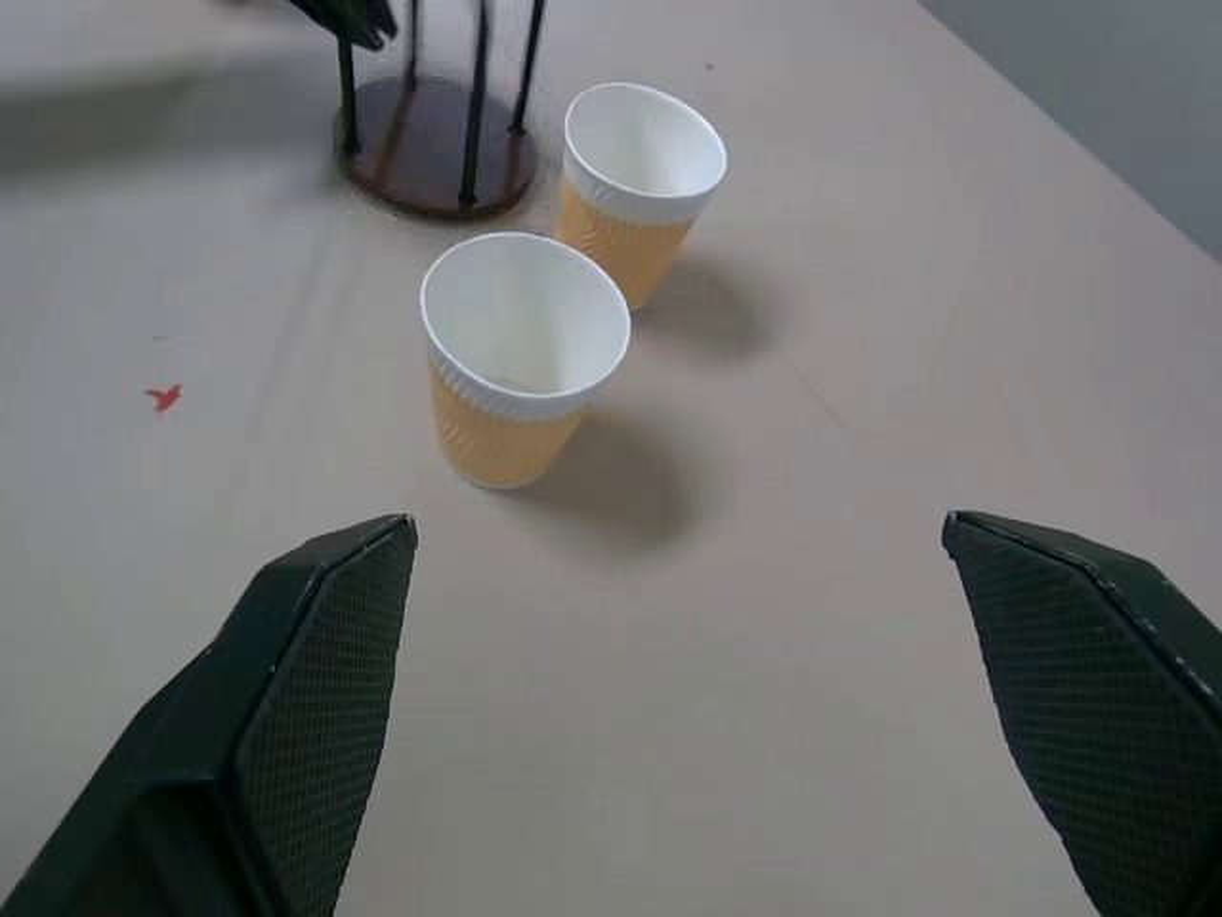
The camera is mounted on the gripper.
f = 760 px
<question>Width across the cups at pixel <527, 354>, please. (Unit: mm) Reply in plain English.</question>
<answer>To grasp the cups at pixel <527, 354>, the gripper must open about 70 mm.</answer>
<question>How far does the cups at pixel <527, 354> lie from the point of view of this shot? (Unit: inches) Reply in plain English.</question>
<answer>The cups at pixel <527, 354> lies at roughly 13.0 in from the camera.</answer>
